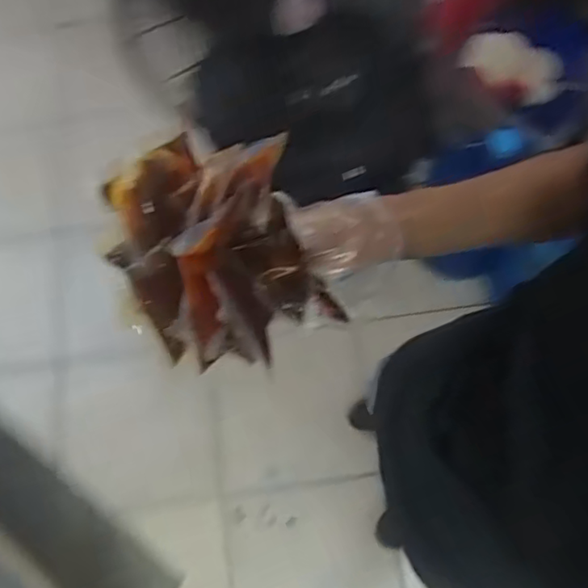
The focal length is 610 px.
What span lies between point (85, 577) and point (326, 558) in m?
0.734

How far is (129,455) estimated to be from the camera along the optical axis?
155.3 cm

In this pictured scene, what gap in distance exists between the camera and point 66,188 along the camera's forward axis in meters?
1.735

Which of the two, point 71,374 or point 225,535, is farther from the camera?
point 71,374

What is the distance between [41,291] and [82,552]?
75.0 centimetres

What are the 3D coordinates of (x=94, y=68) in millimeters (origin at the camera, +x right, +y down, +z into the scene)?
(-660, -749, 2037)

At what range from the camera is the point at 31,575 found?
1.408m

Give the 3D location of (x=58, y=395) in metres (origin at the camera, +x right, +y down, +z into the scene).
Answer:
(-0.611, 0.263, 1.594)

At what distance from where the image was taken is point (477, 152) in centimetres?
135.0

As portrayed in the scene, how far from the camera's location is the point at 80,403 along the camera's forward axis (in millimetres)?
1597

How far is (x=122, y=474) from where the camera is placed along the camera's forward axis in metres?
1.529

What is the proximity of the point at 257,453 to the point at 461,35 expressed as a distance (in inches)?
46.51

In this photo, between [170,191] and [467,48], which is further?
[467,48]

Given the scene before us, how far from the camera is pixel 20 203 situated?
174.2 cm

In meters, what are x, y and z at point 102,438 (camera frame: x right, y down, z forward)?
(-0.487, 0.369, 1.565)

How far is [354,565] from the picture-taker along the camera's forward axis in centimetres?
145.0

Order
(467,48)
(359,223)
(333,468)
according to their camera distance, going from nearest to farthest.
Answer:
(359,223) < (467,48) < (333,468)

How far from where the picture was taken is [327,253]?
48.7 cm

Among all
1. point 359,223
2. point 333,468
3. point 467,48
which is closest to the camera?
point 359,223

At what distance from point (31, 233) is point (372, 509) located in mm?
1215

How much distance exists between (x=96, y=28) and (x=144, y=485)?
4.541 feet

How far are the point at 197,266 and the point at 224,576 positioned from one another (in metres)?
1.310

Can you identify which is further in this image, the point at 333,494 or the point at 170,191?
the point at 333,494
